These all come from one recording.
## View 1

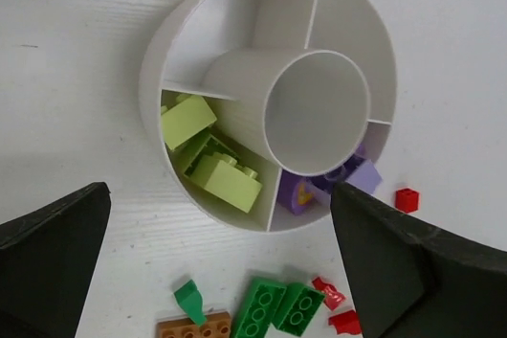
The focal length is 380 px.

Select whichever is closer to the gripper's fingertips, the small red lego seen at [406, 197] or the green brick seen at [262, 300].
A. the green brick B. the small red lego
A

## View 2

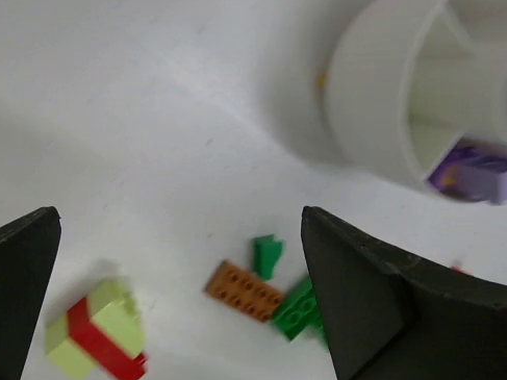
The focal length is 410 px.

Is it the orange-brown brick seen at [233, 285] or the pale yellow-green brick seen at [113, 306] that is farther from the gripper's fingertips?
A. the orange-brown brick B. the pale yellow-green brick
A

